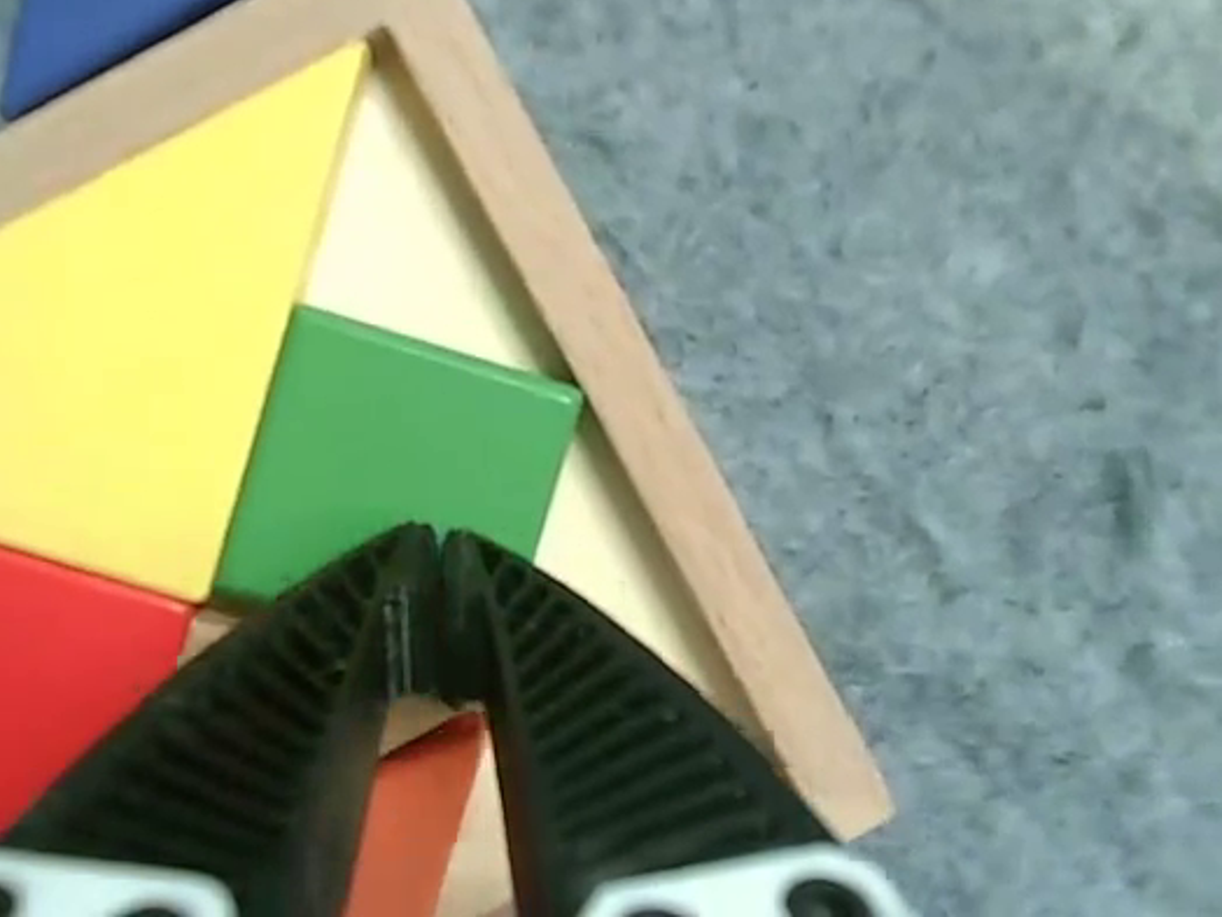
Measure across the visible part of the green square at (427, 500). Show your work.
Physical size ~ 3.5 cm
Opposite edges: (254, 448), (540, 534)
Size in the image = sqrt((540 - 254)**2 + (534 - 448)**2) = 299 px
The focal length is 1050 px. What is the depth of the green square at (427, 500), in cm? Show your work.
Depth = focal length * physical size / size in the image = 1050 * 3.5 / 299 = 12.3 cm
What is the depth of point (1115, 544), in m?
0.135
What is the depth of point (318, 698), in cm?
9.6
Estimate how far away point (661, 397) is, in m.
0.124
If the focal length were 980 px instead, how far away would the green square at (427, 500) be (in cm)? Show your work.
Depth = focal length * physical size / size in the image = 980 * 3.5 / 299 = 11.5 cm
